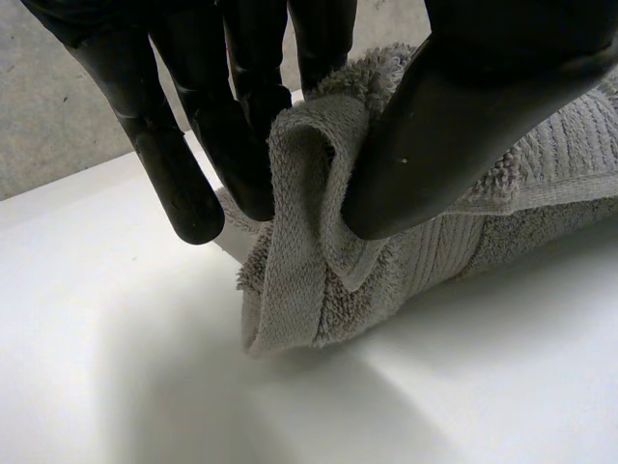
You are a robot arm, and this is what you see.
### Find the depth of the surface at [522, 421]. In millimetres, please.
128

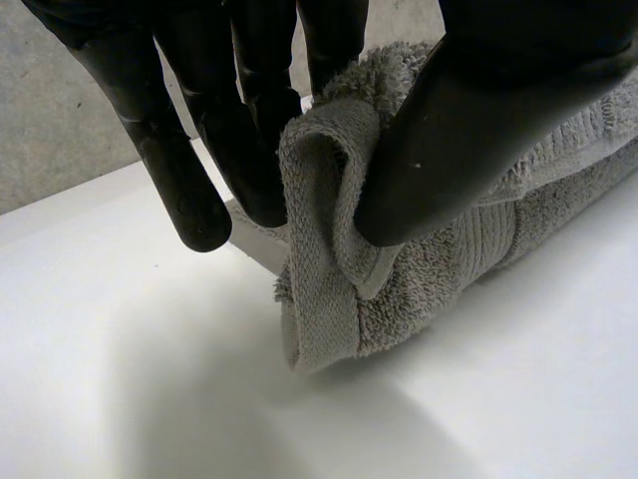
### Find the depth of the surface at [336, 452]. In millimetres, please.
137

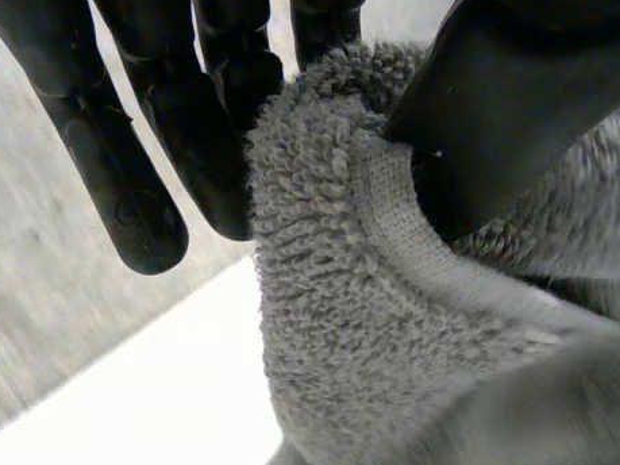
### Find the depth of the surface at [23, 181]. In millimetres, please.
542

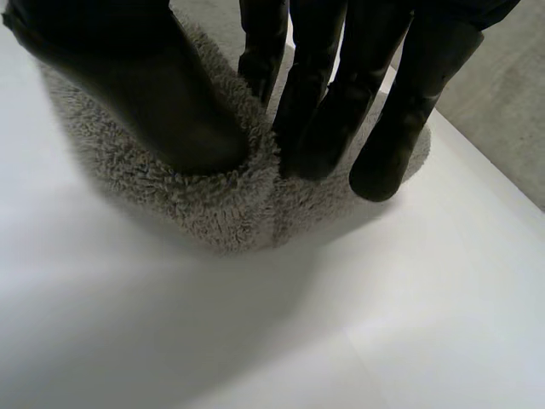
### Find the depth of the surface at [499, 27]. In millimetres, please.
552

